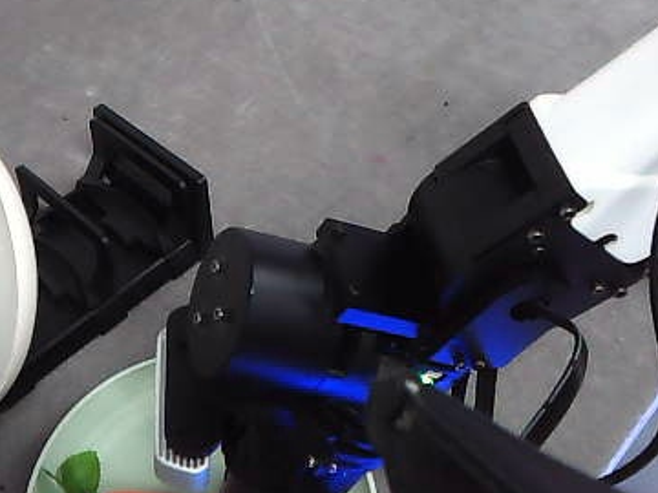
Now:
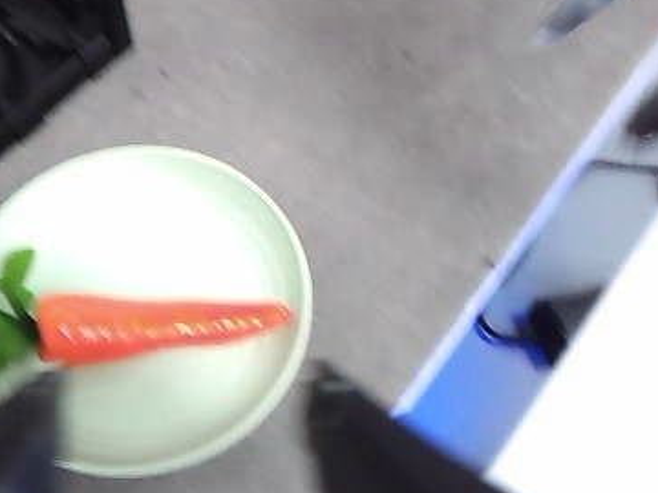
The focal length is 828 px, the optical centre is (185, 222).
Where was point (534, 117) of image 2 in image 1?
[607, 353]
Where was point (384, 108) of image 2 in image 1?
hidden
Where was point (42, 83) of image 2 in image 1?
[128, 280]
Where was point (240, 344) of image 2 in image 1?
out of view
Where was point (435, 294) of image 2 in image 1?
out of view
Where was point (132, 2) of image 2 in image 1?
[217, 209]
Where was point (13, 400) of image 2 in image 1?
on the gripper
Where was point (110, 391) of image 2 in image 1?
out of view
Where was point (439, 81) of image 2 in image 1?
hidden
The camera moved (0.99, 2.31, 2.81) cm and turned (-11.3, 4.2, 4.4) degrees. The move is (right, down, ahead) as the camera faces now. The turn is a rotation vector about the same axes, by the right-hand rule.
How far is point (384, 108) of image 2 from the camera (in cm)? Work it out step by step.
In image 1: hidden, so can't triangulate
Depth ≈ 53.7 cm
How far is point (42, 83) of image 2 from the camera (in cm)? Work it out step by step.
In image 1: (128, 280)
Lens distortion: small
With the camera's turn undone = (128, 280) rotated by (11.3, -4.2, -4.4) degrees = (64, 123)
Shift in y = 123 - 83 = 40 px
Pixels from centre = 123 - 222 = -99 px
Depth = (focal length * move down - pixels from centre * move ahead) / shift = (828 * 2.31 - (-99) * 2.81) / 40 = (1912.68 - (-278.19)) / 40 = 2190.87 / 40 = 54.8 cm
